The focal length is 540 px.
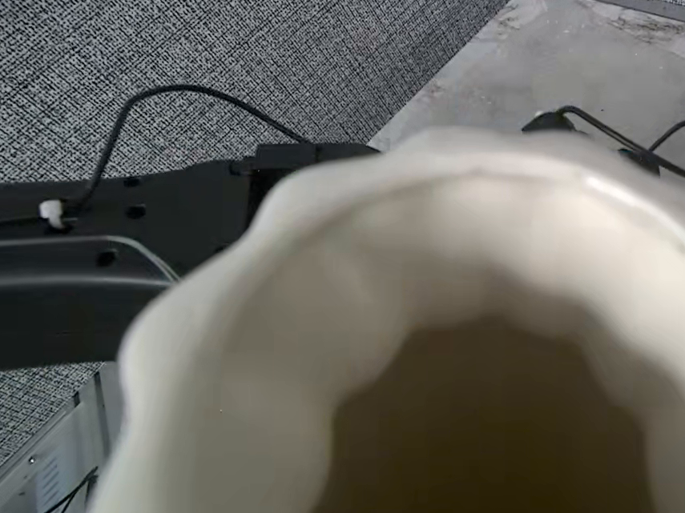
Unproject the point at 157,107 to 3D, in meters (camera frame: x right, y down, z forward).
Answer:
(-0.205, -0.166, 0.682)

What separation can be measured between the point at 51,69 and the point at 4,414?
1.227 ft

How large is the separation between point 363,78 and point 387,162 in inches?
28.76

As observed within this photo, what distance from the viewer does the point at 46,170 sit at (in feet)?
2.21

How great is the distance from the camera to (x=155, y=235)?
0.21 metres

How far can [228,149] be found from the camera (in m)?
0.73

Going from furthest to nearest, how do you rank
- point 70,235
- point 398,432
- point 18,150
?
point 18,150, point 70,235, point 398,432

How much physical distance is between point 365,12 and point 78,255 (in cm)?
60.6

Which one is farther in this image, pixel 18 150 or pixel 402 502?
pixel 18 150

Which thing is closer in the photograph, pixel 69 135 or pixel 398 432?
pixel 398 432

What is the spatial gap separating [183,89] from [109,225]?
509mm

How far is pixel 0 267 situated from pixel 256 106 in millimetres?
551

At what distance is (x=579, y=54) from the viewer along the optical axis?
0.59 meters

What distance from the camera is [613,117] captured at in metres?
0.51

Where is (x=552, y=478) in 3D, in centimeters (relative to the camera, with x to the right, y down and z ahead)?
(3.1, 3.0, 8.0)

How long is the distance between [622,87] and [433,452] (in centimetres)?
57.1

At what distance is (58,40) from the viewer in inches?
24.42

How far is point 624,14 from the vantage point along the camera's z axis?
1.900 feet

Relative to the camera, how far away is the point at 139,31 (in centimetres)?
63.9

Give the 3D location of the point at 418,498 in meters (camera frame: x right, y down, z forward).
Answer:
(0.012, 0.031, 0.082)

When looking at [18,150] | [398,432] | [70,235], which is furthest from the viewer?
[18,150]

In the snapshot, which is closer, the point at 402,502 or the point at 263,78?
the point at 402,502

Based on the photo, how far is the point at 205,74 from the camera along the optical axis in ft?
2.24
